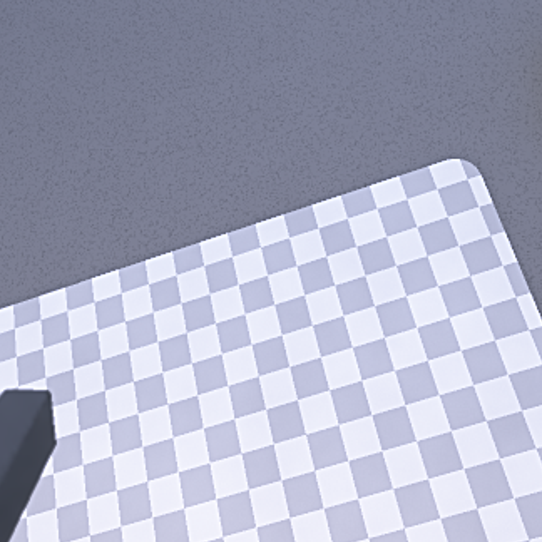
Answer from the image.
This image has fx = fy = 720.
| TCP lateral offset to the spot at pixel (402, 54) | right: 6.1 centimeters |
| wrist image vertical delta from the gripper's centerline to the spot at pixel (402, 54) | up: 0.5 centimeters |
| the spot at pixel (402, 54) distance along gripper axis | 38.4 centimeters |
